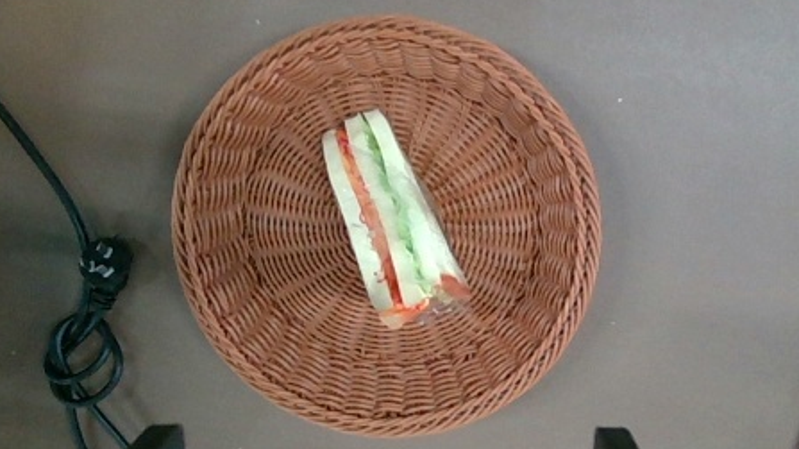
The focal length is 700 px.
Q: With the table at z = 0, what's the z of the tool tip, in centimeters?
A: About 36.8 cm.
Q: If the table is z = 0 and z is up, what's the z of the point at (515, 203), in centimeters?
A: About 1.8 cm.
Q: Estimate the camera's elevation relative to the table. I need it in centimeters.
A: About 51.9 cm.
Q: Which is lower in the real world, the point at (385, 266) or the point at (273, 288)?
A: The point at (273, 288).
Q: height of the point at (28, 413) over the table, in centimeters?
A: About 0.0 cm.
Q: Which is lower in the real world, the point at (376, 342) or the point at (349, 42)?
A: The point at (376, 342).
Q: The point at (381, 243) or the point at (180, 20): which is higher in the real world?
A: The point at (381, 243).
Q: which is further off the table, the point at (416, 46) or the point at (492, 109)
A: The point at (416, 46).
